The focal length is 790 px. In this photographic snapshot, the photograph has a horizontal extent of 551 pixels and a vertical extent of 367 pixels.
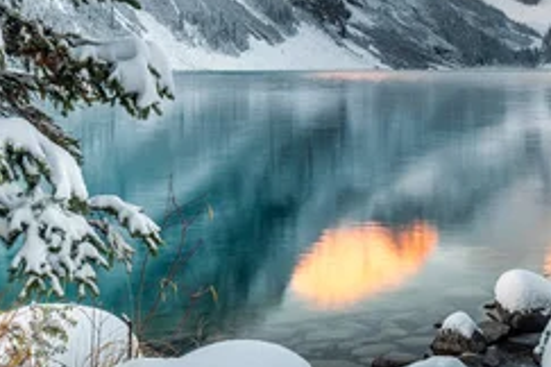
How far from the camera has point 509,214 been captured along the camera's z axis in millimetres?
27924

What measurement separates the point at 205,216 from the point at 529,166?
18.6 metres

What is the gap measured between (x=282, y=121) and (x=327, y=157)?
709 inches

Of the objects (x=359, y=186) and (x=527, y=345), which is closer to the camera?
(x=527, y=345)

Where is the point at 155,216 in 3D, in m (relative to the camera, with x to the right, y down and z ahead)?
(-3.93, 1.02, 27.11)

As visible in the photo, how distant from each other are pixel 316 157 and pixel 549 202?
15192 millimetres

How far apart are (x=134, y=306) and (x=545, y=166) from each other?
26.8 m

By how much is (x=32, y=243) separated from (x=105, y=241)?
0.85 m

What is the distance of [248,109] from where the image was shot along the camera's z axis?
69.1 meters

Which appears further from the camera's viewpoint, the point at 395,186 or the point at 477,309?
the point at 395,186

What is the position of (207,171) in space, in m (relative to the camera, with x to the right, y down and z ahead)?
(-3.11, -0.65, 37.61)

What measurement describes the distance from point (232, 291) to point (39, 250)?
1541 centimetres

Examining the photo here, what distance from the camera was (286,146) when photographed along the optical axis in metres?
46.5

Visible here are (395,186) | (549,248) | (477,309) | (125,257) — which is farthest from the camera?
(395,186)

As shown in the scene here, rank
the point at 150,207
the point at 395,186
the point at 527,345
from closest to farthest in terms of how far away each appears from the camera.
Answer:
the point at 527,345 < the point at 150,207 < the point at 395,186

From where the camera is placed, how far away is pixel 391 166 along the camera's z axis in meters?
39.6

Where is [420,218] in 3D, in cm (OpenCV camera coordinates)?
(508, 120, 2760)

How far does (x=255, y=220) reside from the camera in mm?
28079

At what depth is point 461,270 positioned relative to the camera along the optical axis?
20806 mm

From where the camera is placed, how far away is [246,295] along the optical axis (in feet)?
63.7

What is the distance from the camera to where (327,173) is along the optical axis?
3772 cm

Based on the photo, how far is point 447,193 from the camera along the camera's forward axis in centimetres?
3209

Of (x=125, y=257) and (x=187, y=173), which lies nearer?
(x=125, y=257)
